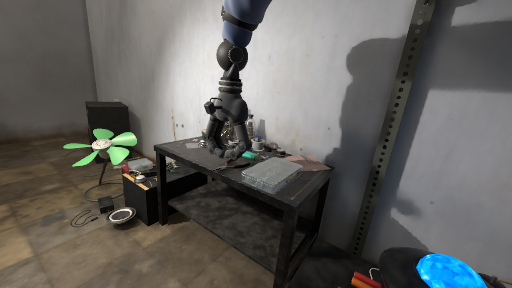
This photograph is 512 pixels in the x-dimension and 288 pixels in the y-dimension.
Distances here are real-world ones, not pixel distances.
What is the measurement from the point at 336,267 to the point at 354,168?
0.324 m

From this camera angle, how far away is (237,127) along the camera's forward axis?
1.668 feet

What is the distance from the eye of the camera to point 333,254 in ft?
1.574

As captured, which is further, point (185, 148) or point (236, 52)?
point (185, 148)

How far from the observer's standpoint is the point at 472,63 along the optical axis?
1.600 ft

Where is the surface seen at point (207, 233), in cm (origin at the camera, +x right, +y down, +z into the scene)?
(-18.8, 34.6, 78.4)

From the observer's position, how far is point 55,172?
1124 mm

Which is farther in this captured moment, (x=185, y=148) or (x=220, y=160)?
(x=185, y=148)

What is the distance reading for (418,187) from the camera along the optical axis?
59.0 centimetres

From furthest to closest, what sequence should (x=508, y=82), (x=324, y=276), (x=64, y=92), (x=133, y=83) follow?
(x=64, y=92) > (x=133, y=83) > (x=508, y=82) > (x=324, y=276)

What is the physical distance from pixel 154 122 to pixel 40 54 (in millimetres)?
1086

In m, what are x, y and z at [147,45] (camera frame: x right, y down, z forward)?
(-0.625, -0.568, 1.167)

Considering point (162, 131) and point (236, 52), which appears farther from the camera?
point (162, 131)

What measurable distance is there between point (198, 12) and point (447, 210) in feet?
3.778

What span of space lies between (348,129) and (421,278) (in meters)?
0.421

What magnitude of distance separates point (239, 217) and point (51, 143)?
1.713 metres

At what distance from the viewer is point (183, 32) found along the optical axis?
37.95 inches

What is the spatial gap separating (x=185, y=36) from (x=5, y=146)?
1559 mm

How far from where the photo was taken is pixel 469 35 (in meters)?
0.480

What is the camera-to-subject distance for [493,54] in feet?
1.538

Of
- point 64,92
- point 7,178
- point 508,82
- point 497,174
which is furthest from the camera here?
point 64,92

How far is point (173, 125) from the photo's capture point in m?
1.146

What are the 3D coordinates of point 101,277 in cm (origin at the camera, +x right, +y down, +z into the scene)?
(-44.2, 38.2, 57.9)
